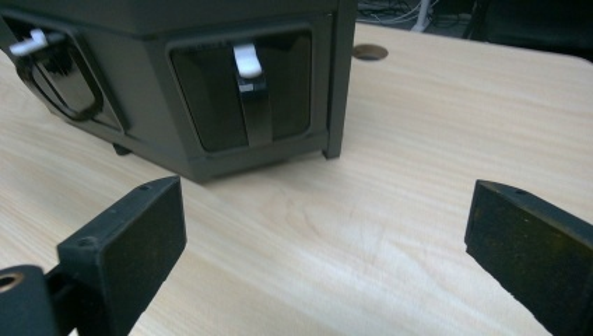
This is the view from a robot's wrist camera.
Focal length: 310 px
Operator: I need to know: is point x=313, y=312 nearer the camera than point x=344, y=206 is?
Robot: yes
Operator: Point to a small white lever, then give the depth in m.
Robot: x=246, y=62, 0.141 m
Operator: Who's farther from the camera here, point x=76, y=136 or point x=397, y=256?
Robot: point x=76, y=136
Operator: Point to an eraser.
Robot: not found
